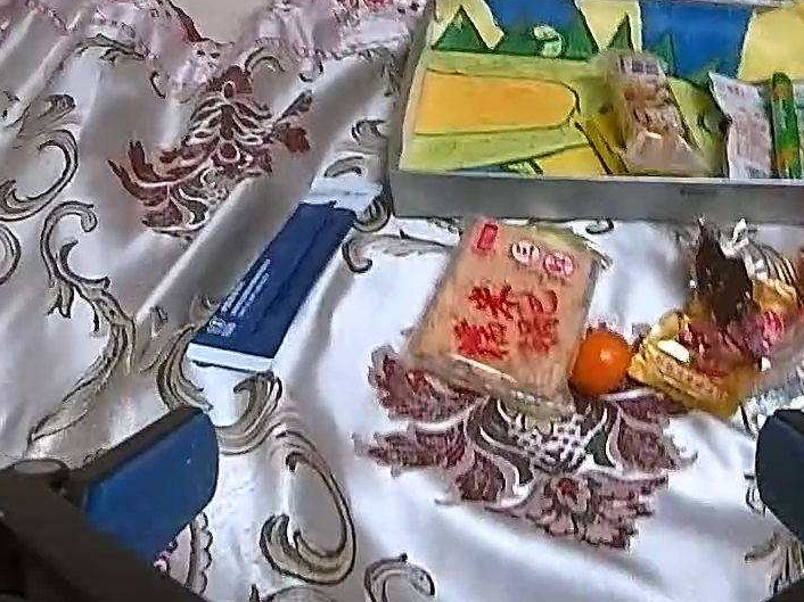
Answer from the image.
Prompt: Counting the white sachet at 751,131 and the small orange at 603,362, how many lie further left in the image than the small orange at 603,362: none or one?
Response: none

Prompt: If this photo were flipped top to bottom, which half would the small orange at 603,362 appear in, right or left?
Response: right

Prompt: From the camera's view, which way should the white sachet at 751,131 not be slid if it is meant to get closer to the flat rice-cracker packet at 508,307 sideways: right or left?
Response: right

Prompt: Suppose you trimmed away the left half of the picture. Would most of the shallow grey tray at 665,199 remain?
Response: yes

